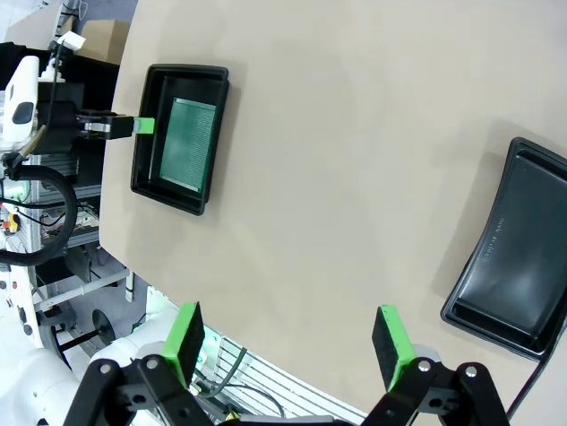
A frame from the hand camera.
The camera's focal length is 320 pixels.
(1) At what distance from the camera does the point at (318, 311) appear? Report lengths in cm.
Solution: Somewhere near 37.7 centimetres.
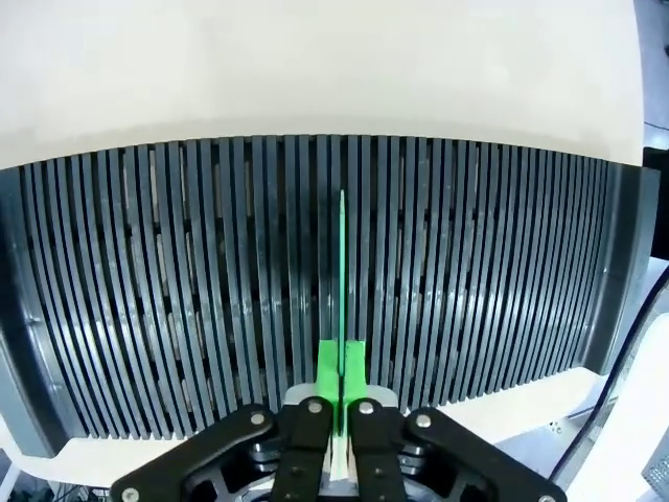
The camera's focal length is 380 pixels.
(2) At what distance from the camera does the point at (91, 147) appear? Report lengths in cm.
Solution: Somewhere near 16.9 centimetres.
